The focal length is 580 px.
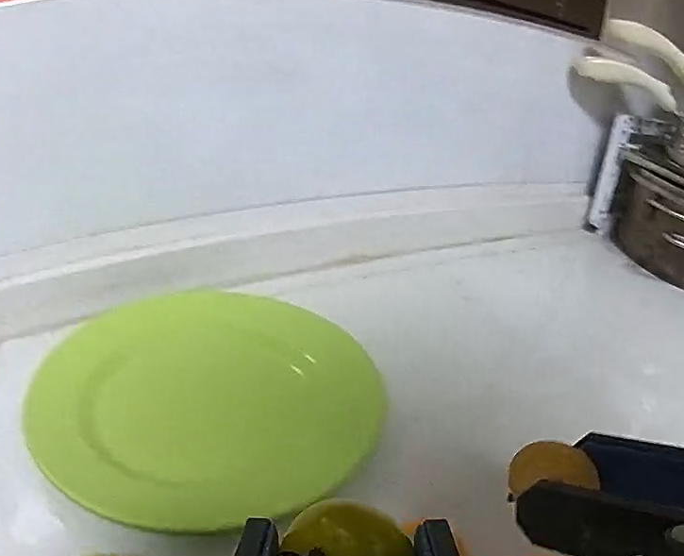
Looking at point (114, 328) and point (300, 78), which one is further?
point (300, 78)

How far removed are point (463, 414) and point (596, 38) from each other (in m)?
0.61

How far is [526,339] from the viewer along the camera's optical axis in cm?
46.4

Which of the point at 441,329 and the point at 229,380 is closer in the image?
the point at 229,380

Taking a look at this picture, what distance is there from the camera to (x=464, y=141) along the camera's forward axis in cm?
57.9

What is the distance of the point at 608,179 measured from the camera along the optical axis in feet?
2.24

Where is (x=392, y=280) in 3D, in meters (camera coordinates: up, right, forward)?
(-0.002, 0.045, 0.526)

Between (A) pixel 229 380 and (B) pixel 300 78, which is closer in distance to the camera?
(A) pixel 229 380

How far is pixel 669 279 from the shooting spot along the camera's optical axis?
2.042 ft

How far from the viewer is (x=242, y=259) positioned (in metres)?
0.48

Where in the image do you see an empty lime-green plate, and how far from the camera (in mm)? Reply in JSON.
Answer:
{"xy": [202, 399], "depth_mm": 349}

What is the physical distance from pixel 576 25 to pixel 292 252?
1.651ft

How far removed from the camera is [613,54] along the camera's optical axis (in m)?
0.63

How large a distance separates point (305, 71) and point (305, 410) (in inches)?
10.77

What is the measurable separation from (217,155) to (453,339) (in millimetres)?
236

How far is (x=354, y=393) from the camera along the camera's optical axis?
0.35 m

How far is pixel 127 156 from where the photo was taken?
408 mm

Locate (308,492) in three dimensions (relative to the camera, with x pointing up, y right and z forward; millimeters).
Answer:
(-106, -17, 273)
